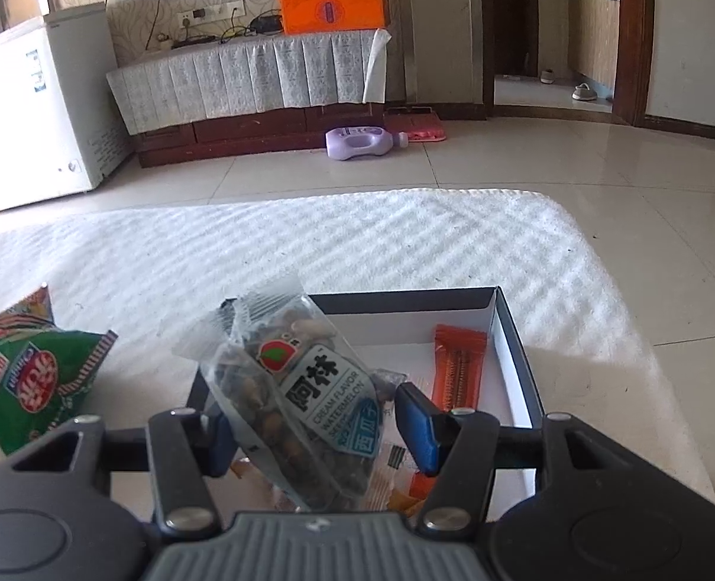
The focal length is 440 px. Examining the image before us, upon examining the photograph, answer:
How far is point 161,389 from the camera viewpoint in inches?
10.23

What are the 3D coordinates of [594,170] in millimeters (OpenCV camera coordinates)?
(944, -465, 1513)

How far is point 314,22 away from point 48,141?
1.235m

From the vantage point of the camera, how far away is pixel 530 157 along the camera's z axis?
5.287ft

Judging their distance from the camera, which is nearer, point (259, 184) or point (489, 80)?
point (259, 184)

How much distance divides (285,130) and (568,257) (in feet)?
5.248

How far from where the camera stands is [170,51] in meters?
1.649

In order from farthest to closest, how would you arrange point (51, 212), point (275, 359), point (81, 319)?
point (51, 212), point (81, 319), point (275, 359)

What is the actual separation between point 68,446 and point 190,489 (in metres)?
0.030

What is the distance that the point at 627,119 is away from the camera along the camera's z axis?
2.016 m

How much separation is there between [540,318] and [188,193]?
152.6 centimetres

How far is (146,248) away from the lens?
0.399 meters

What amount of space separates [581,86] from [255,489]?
3.074 metres

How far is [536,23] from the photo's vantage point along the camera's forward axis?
8.637 ft

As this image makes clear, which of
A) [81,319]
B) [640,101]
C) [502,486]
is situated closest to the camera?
[502,486]

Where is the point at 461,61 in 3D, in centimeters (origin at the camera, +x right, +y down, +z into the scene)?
(51.4, -108.3, 185.0)

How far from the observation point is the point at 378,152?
1.642 meters

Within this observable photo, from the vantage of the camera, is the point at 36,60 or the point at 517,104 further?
the point at 517,104

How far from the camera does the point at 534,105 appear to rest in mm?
2219

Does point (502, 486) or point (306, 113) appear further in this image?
point (306, 113)

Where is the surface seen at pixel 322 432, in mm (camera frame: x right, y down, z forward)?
(-9, 39, 116)

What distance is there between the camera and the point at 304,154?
1.751 m

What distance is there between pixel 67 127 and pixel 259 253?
167.0 centimetres
